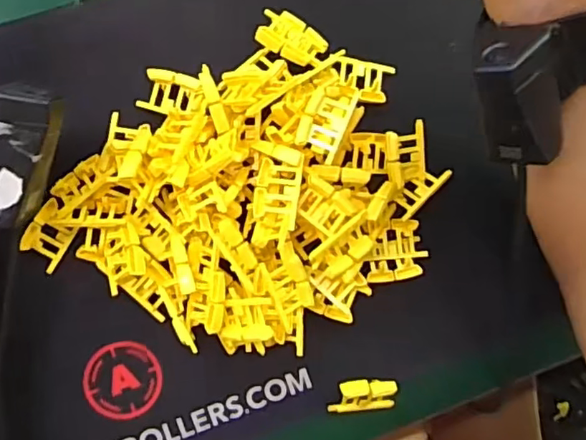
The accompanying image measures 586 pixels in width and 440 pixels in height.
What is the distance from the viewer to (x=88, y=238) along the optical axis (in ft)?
1.116

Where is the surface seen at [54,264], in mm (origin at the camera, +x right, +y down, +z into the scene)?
(-147, 28, 345)

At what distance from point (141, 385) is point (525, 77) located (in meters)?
0.274

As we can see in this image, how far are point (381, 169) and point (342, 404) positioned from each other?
15.3 cm

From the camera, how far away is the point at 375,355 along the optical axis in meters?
0.383

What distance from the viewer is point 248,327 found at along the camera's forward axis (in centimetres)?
34.2

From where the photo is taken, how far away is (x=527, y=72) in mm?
239

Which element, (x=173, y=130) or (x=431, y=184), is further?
(x=431, y=184)

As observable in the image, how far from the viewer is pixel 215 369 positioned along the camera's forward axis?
0.365 m

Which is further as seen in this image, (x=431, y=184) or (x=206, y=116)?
(x=431, y=184)

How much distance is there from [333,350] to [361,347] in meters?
0.019

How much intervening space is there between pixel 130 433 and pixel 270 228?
157 millimetres

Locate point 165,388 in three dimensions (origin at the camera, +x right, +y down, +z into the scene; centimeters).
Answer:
(-8.0, 10.6, 35.8)

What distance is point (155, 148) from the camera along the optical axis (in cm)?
32.3

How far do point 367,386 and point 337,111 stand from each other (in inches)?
6.72

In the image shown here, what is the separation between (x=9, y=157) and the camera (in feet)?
0.878

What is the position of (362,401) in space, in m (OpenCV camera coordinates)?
(0.044, 0.117, 0.374)

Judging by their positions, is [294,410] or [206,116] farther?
[294,410]

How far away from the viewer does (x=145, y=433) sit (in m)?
0.355

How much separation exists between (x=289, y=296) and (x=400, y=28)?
21.0 centimetres

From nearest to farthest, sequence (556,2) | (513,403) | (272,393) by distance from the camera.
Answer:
(556,2)
(272,393)
(513,403)

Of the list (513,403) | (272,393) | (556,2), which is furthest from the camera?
(513,403)

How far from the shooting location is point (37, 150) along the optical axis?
0.891 feet
